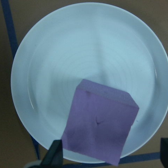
Input: The purple block at (99,126) less wide than 6 inches? Answer yes or no.
Output: yes
Input: Between the pale blue plate at (91,42) and the purple block at (99,126), what's the distance?
Output: 4.1 inches
